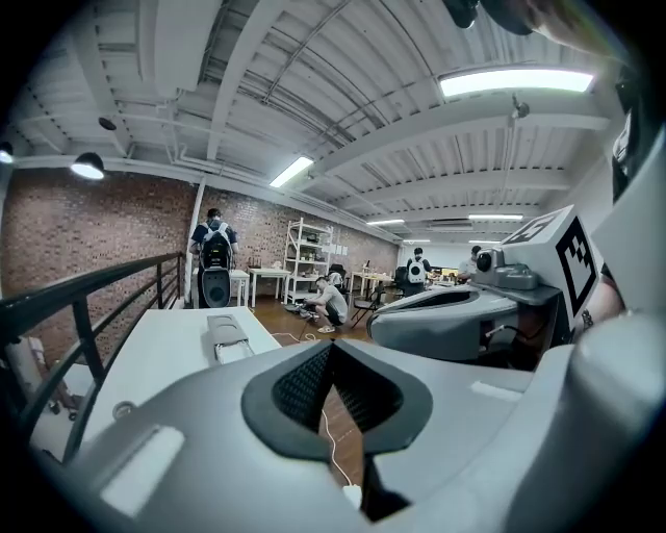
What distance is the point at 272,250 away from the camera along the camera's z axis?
3.427 metres

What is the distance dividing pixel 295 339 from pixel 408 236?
4.888 metres

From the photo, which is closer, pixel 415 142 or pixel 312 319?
pixel 415 142

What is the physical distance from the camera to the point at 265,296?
3.302 metres

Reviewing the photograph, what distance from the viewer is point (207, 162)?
1940mm

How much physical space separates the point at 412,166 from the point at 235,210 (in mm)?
3473

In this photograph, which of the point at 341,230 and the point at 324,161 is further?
the point at 341,230

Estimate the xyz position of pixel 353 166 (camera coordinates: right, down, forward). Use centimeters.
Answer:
(31.9, -149.0, 213.9)

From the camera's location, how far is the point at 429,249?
4.892 meters

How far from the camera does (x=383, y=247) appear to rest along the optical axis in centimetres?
583.0

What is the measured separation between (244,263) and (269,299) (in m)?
0.918

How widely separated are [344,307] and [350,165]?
6.936 feet

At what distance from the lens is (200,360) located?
0.337 metres

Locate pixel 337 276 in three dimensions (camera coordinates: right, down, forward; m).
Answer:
(0.125, 0.272, 3.564)

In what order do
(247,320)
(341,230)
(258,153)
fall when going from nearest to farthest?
(247,320), (258,153), (341,230)

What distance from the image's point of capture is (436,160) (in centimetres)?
201.8

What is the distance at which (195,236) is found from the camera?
1.369 metres

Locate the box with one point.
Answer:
(230, 338)
